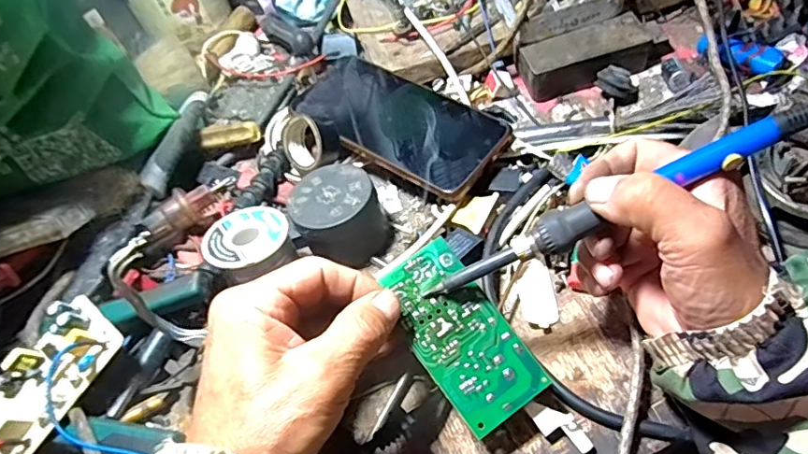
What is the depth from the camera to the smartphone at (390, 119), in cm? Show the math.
Edges: (313, 84), (486, 167)
True span across the line of sight ~ 14.5 cm
Apparent span = sqrt((486 - 313)**2 + (167 - 84)**2) = 192 px
Focal length ~ 540 px
Depth = focal length * true span / apparent span = 540 * 14.5 / 192 = 40.8 cm
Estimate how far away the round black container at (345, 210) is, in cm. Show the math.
Edges: (315, 169), (365, 267)
True span across the line of sight ~ 7.6 cm
Apparent span = sqrt((365 - 315)**2 + (267 - 169)**2) = 110 px
Depth = focal length * true span / apparent span = 540 * 7.6 / 110 = 37.3 cm
